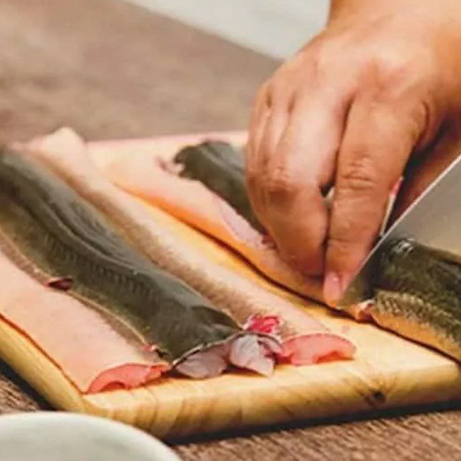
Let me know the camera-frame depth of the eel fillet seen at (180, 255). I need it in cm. 108.9 cm.
